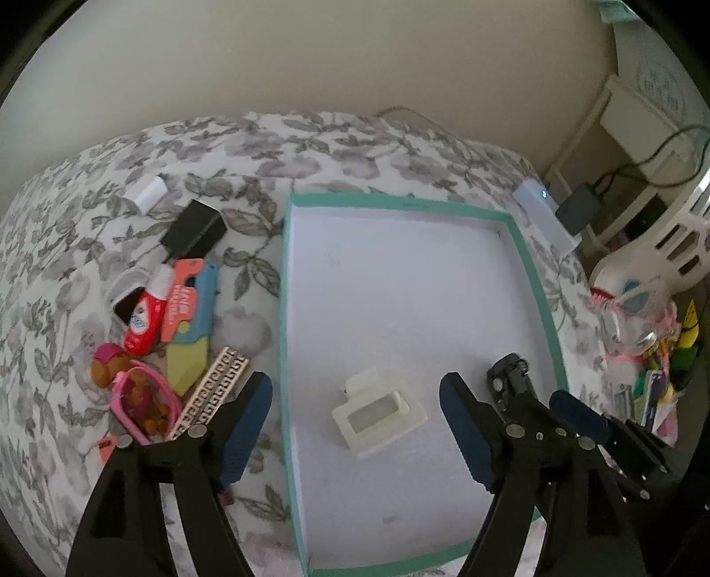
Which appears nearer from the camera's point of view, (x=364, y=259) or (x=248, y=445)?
(x=248, y=445)

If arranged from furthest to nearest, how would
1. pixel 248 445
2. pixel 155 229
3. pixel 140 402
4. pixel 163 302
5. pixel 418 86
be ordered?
pixel 418 86, pixel 155 229, pixel 163 302, pixel 140 402, pixel 248 445

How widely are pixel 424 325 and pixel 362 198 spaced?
120 millimetres

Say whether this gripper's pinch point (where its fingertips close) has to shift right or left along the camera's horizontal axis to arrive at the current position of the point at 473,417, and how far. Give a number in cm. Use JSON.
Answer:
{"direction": "right", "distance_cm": 4.1}

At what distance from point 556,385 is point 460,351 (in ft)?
0.33

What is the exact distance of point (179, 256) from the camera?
186mm

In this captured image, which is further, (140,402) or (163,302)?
(163,302)

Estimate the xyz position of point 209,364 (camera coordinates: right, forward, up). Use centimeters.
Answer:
(-10.7, 17.9, -4.4)

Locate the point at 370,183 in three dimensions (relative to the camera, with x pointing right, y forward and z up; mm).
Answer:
(18, 274, 132)

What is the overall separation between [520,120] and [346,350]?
0.50 m

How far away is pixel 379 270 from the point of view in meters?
0.23

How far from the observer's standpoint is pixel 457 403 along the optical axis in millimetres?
93

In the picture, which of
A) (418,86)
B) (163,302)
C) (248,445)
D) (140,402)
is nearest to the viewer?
(248,445)

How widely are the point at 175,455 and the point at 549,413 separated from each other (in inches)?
6.61

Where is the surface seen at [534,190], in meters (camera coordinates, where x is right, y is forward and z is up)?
(0.245, 0.286, 0.156)

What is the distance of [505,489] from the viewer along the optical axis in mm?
50

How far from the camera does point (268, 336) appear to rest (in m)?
0.20

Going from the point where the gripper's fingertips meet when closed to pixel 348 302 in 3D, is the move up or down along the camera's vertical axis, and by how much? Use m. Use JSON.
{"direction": "up", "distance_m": 0.037}

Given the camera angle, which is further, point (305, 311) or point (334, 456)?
point (305, 311)

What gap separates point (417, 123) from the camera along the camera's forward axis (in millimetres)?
373

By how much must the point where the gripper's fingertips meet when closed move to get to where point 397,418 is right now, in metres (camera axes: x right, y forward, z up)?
(0.027, 0.022, -0.033)

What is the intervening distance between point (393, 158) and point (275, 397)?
0.29 metres

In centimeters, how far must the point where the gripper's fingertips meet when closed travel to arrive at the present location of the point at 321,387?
6.0

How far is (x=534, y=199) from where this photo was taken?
0.935ft

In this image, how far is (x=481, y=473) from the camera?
0.222ft

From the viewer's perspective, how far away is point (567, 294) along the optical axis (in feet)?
0.84

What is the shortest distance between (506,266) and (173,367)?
1.029ft
